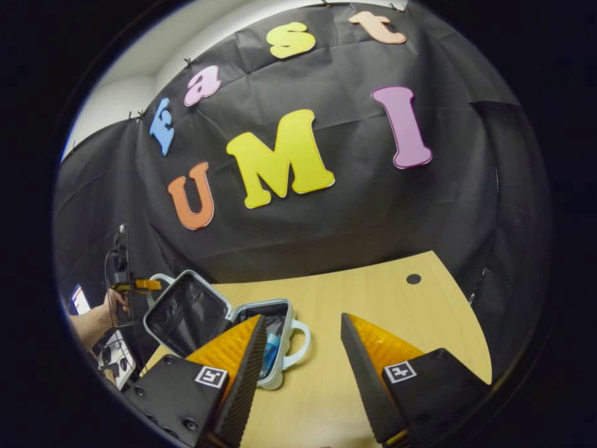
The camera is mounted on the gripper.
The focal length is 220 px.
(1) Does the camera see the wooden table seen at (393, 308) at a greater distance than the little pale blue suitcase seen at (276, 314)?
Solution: no
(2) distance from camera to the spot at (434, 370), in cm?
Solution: 5.6
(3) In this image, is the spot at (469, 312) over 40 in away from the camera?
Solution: no
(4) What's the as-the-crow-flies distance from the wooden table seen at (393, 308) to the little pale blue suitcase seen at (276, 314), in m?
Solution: 0.372
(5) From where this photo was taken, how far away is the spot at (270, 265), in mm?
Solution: 890
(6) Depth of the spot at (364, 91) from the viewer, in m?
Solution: 0.567
